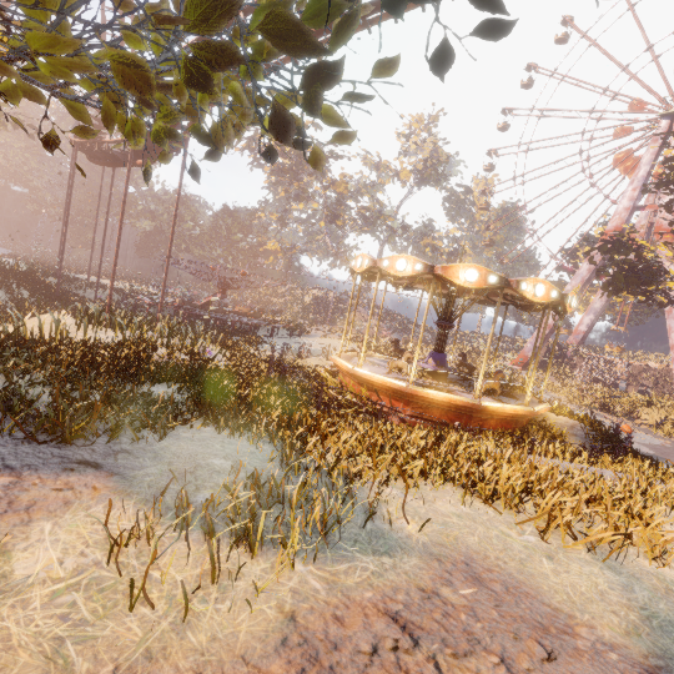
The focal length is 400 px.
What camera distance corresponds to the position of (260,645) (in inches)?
95.4

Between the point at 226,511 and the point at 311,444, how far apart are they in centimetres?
173

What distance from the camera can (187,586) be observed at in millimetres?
2761

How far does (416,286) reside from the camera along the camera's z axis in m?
17.5

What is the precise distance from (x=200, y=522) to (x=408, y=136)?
71950 millimetres

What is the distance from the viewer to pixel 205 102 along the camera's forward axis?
179 centimetres

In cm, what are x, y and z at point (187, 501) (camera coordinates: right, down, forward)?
(-134, 148, 356)

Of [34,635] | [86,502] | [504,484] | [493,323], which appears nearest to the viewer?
[34,635]

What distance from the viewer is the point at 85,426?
4544 mm

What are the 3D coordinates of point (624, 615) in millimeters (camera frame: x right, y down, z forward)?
(2458, 2389, 3466)

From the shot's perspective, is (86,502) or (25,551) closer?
(25,551)

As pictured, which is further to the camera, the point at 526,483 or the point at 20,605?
the point at 526,483

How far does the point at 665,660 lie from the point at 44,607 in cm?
435

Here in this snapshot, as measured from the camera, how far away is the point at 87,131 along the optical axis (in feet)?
10.1

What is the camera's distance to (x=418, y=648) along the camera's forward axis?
8.73 feet

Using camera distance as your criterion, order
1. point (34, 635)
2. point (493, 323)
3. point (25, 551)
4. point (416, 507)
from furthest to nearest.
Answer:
point (493, 323) > point (416, 507) > point (25, 551) > point (34, 635)

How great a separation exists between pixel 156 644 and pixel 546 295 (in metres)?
12.1

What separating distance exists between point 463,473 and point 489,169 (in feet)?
198

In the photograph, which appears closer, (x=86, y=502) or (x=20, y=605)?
(x=20, y=605)

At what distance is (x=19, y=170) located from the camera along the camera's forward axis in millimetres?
76784

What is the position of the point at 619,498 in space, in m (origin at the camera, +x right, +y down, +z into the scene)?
(4.12, 2.36, 5.91)

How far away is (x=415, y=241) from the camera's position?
220ft

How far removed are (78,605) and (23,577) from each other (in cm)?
46
